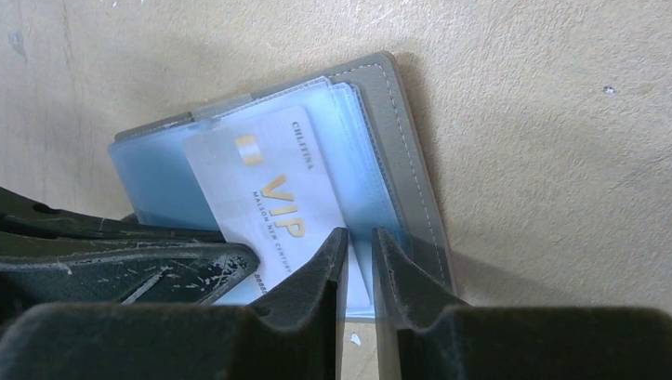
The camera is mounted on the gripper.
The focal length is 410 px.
Tell me the distance from the viewpoint to the surface at (185,155). I need it in centimeters. Roughly is fine. Leave out the unit.
17
Tell me the distance from the viewpoint to the surface at (231,171). I need it in centimeters. Roughly is fine. Leave out the unit.
16
Can you tell how far the surface at (292,202) is from the camera? I need it in centimeters. Roughly is fine. Leave out the unit.
16
the surface at (387,72) or the surface at (217,112) nearer to camera
surface at (387,72)
Tell me the distance from the camera to the surface at (338,169). I need it in centimeters. Roughly is fine. Leave out the unit.
14
What's the depth of the surface at (100,250) in this frame? I need it in centimeters. Roughly is fine. Leave out the unit.
15
